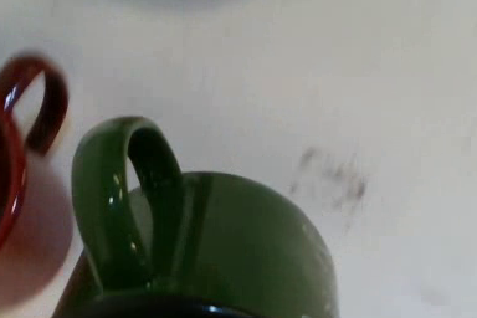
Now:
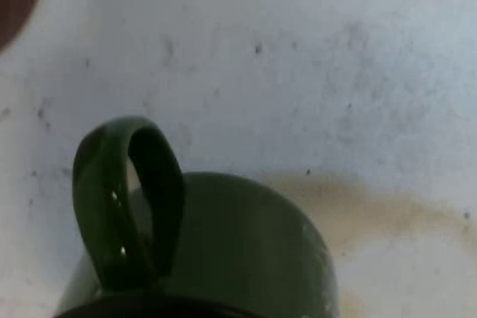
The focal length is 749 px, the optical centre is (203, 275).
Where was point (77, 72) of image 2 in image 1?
hidden
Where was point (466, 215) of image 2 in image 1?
out of view
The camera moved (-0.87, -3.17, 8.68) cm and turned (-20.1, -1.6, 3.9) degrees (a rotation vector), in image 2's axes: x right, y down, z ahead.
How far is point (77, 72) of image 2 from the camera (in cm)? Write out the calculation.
In image 1: hidden, so can't triangulate
Estimated depth ≈ 26.2 cm
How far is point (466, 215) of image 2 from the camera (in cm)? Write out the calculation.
In image 1: out of view, so can't triangulate
Estimated depth ≈ 25.4 cm
